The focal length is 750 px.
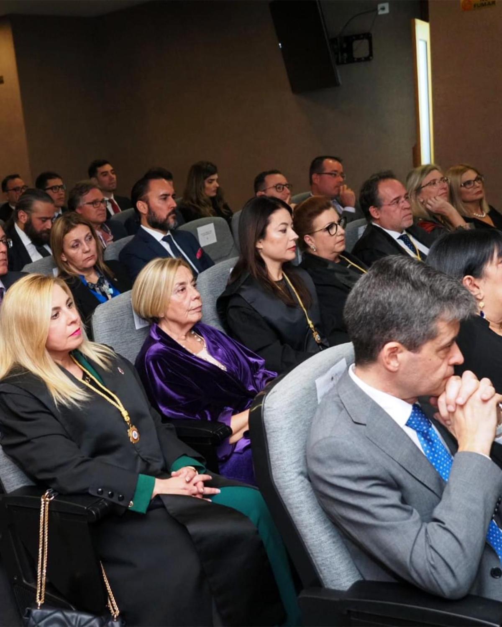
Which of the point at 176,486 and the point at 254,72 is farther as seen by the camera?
the point at 254,72

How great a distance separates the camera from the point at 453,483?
4.47ft

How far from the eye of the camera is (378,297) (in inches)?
58.8

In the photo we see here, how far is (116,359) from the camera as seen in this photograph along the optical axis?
2.39 m

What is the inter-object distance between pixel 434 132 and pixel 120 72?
4976 mm

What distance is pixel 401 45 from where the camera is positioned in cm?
736

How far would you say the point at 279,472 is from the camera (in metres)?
1.46

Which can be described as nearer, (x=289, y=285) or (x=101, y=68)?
(x=289, y=285)

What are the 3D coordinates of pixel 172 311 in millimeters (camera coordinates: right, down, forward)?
(-289, -8, 2742)

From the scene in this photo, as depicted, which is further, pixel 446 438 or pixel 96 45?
pixel 96 45

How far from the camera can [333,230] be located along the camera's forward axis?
3688mm

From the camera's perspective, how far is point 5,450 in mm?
2000

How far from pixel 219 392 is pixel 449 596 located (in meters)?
1.48

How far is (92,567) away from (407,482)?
87cm

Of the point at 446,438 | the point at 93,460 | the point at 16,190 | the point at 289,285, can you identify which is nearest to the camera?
the point at 446,438

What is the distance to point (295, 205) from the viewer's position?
480 centimetres

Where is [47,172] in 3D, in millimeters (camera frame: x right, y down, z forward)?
(-1857, -1288, 6832)

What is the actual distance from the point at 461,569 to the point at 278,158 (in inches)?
291

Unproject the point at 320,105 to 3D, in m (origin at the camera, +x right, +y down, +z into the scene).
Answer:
(0.74, -2.21, 7.96)

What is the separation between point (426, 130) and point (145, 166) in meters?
3.95

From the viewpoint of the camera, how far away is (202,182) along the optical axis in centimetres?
645

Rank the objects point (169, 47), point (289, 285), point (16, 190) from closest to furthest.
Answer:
point (289, 285) → point (16, 190) → point (169, 47)

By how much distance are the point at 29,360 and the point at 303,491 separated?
1.01 m
